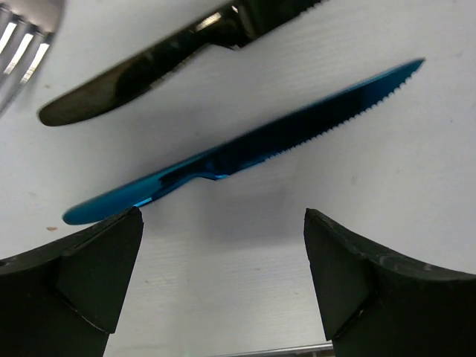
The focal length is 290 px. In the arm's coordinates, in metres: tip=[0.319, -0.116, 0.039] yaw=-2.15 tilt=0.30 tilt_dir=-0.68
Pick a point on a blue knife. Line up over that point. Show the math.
Blue knife: pixel (300, 126)
Going straight down, the gripper lands at: (222, 181)
Offset right in the image: about 0.041 m
Offset up in the image: about 0.035 m
Image right, in the arm's axes = (cos(yaw), sin(yaw)) = (cos(-2.15), sin(-2.15)) = (-0.547, -0.837)
Image up, in the arm's axes = (-sin(yaw), cos(yaw)) = (0.837, -0.547)
Move = offset right * image right + offset up * image up = 0.041 * (-0.547, -0.837) + 0.035 * (0.837, -0.547) = (0.007, -0.053) m
New position = tip + move = (0.319, -0.116) + (0.007, -0.053) = (0.326, -0.169) m
Distance to move = sqrt(0.007^2 + (-0.053)^2) = 0.053 m
Already lined up (within 0.02 m)? 0.053 >= 0.02, so no
